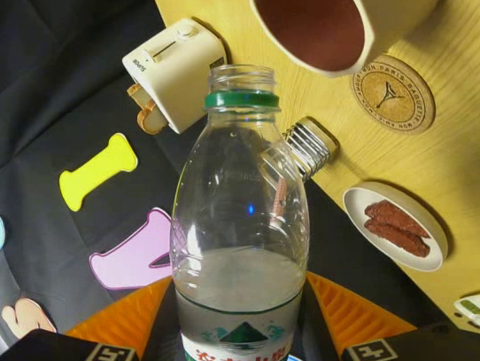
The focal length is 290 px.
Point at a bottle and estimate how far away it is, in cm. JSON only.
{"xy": [241, 224], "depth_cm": 10.2}
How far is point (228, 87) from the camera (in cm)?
11.0
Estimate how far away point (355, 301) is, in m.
0.105
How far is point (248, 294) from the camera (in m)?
0.099
